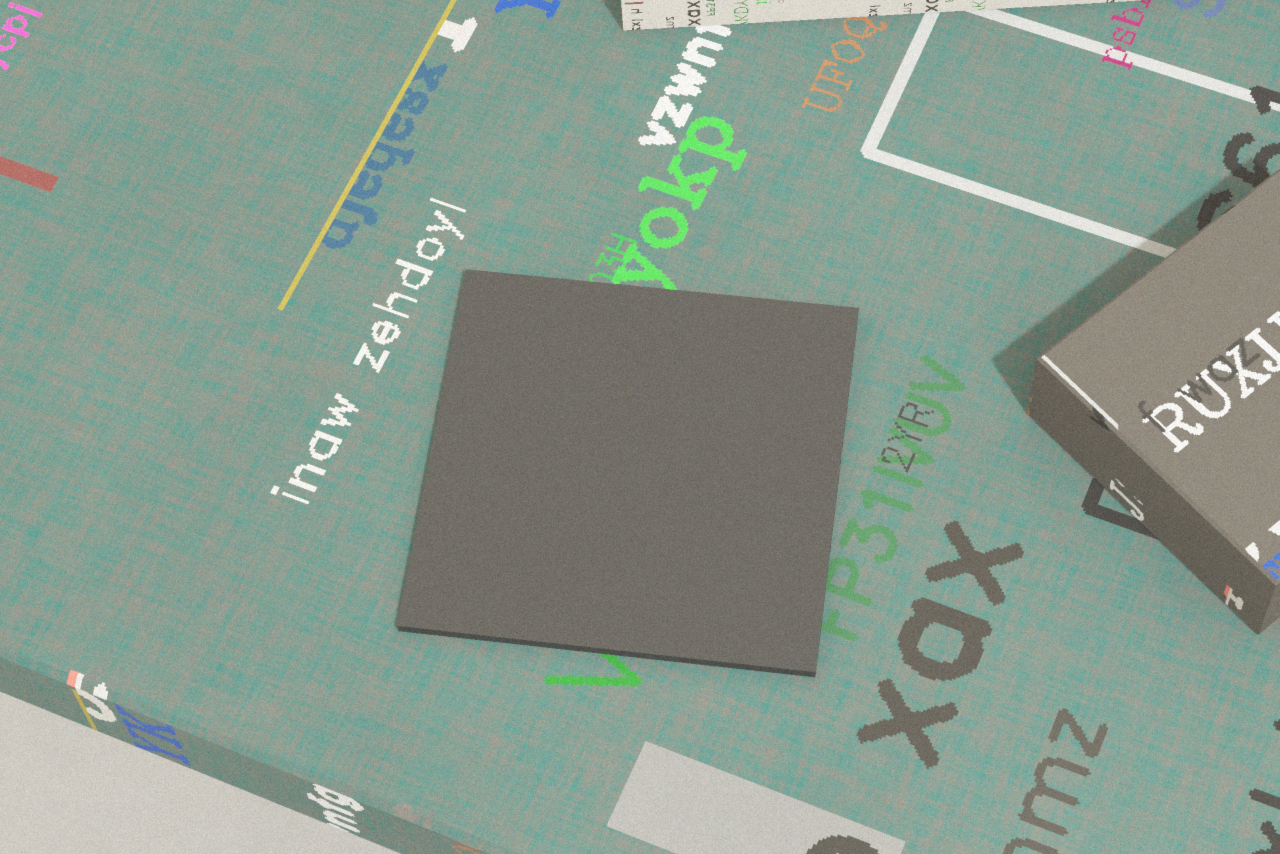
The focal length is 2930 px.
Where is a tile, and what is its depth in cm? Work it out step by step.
Position in the image: (634, 473)
Opposite edges: (432, 447), (836, 492)
Apparent size = √((836 - 432)² + (492 - 447)²) = 406 px
Actual size ≈ 9.5 cm
Distance = focal length · actual size / apparent size = 2930 · 9.5 / 406 = 68.6 cm
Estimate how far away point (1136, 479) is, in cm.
65.9
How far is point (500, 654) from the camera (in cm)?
66.2
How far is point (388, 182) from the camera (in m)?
0.724
